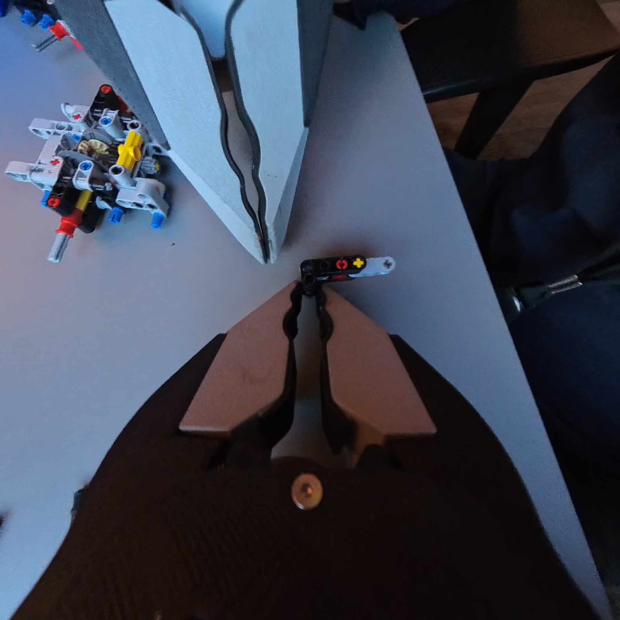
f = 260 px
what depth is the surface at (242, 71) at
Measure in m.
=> 0.097 m
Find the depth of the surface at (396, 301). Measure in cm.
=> 15.5 cm
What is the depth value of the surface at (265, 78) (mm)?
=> 99 mm
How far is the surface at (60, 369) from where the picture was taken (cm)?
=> 14.0 cm
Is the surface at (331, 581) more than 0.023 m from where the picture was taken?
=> yes
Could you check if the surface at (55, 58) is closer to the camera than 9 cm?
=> no
